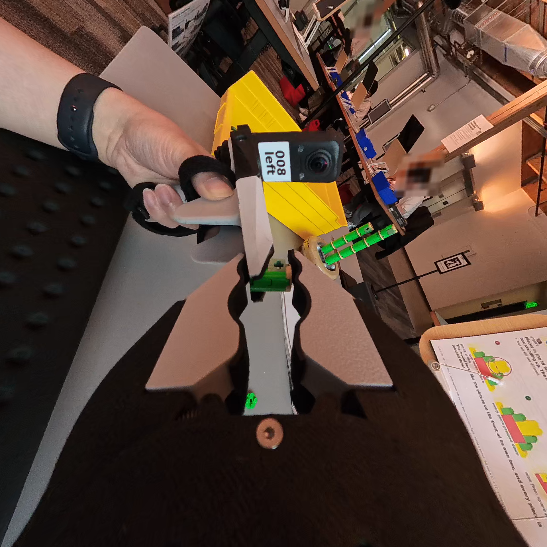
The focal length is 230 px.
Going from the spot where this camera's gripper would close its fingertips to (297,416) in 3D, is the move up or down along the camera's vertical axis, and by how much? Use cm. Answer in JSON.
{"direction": "down", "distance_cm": 4.6}

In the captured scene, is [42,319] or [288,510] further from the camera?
[42,319]

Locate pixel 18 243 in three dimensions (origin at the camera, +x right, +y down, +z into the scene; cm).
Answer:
(-17.4, -2.1, 15.6)

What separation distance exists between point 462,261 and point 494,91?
14.364ft

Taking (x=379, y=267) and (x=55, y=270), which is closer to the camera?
(x=55, y=270)

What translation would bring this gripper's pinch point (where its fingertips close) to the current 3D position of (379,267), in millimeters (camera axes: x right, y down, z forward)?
(1905, -87, 3984)

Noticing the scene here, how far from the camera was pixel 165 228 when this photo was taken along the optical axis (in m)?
0.212

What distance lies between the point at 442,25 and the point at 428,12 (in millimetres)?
630

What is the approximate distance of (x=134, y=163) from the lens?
19.6 cm

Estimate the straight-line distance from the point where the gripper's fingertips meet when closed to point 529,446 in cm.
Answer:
49.8

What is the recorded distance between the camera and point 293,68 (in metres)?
1.308

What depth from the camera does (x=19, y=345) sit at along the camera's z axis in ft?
0.454

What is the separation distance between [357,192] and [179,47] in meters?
3.345

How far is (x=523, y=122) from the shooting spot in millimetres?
4666

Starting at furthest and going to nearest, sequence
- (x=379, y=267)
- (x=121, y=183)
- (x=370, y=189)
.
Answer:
(x=379, y=267) > (x=370, y=189) > (x=121, y=183)

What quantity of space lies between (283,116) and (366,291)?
0.445 metres

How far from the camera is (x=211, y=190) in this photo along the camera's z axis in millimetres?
149

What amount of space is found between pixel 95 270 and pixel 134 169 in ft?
0.297

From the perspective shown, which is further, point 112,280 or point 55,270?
point 112,280

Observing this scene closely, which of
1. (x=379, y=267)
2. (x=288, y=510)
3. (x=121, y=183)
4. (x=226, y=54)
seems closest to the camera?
(x=288, y=510)

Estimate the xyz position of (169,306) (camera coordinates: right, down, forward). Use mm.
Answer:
(-108, 35, 239)

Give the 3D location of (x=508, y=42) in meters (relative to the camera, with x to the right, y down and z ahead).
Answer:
(3.190, -3.128, 3.109)

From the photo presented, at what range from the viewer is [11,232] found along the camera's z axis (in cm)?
15.6

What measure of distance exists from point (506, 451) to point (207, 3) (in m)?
1.813

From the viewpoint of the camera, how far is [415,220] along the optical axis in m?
2.767

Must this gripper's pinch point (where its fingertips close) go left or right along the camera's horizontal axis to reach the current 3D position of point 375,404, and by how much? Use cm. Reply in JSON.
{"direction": "right", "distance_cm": 2.8}

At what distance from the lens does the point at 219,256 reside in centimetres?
16.8
